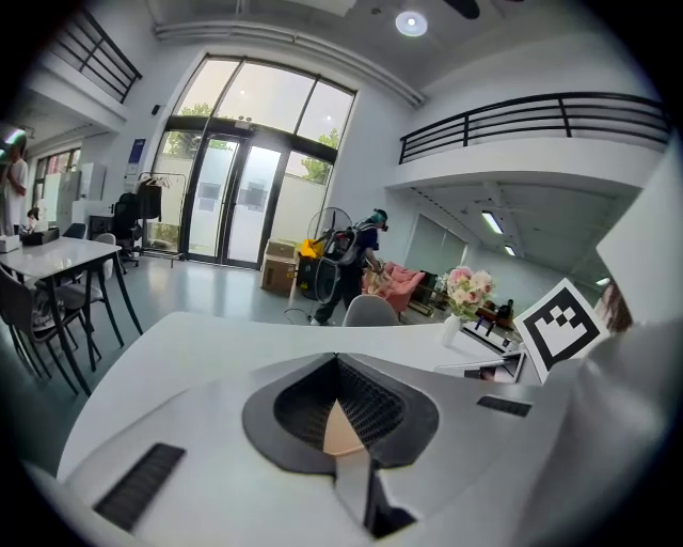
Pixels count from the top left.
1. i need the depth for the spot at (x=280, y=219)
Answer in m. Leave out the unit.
2.88
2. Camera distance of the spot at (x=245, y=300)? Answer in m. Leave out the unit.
1.90
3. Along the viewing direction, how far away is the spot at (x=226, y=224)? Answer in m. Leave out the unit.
2.52
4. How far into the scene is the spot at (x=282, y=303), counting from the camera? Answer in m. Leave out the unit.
2.12
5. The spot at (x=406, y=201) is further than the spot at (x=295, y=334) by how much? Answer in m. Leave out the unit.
3.01
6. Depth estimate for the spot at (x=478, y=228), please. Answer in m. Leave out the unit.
3.80
